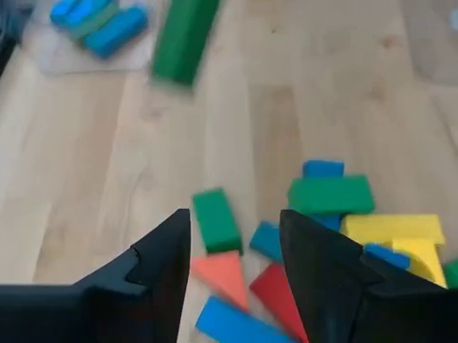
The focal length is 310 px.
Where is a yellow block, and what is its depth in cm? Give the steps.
Location: (366, 228)
Edges: (342, 229), (441, 229)
Span in the image = 441 - 342 = 99 px
Actual span ~ 7.5 cm
Distance = focal length * actual span / span in the image = 310 * 7.5 / 99 = 23.5 cm
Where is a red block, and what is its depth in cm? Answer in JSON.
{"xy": [271, 289], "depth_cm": 23.1}
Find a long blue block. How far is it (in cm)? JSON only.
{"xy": [226, 323], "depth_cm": 21.5}
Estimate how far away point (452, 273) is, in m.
0.22
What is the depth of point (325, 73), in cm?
34.2
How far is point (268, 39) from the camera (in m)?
0.37
